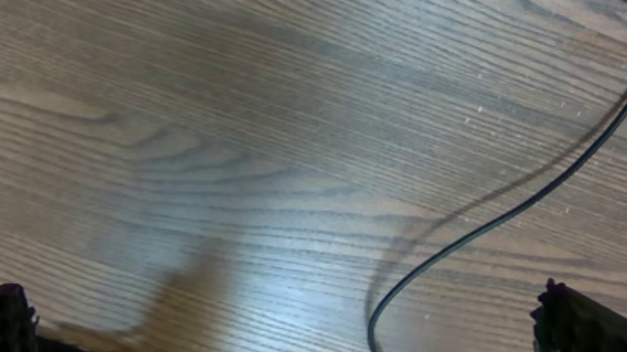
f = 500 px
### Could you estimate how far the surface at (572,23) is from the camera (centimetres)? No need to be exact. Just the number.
32

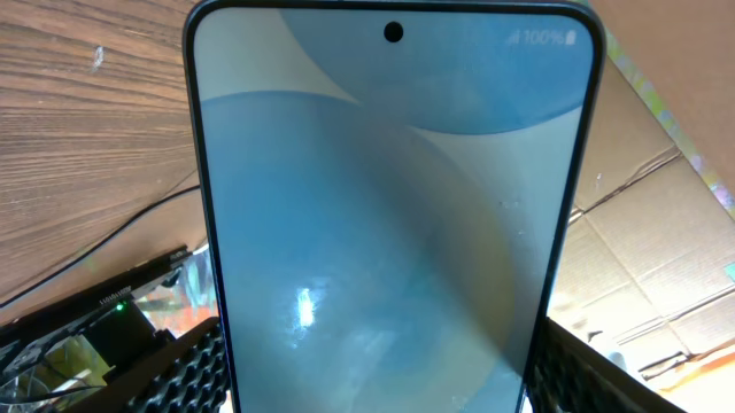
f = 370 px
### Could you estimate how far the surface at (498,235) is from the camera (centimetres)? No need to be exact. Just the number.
8

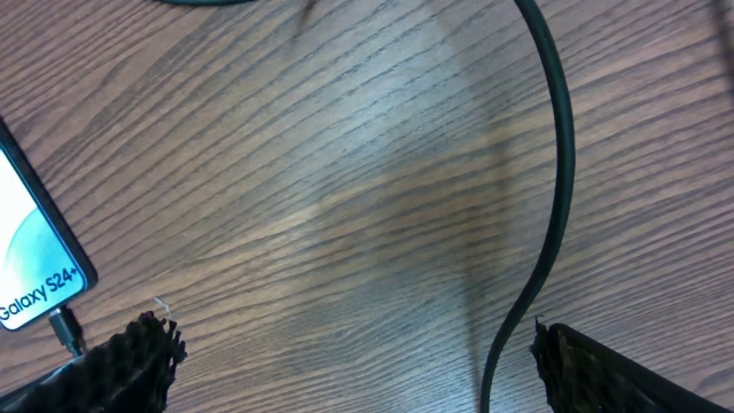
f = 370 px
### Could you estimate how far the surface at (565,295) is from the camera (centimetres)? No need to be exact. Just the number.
19

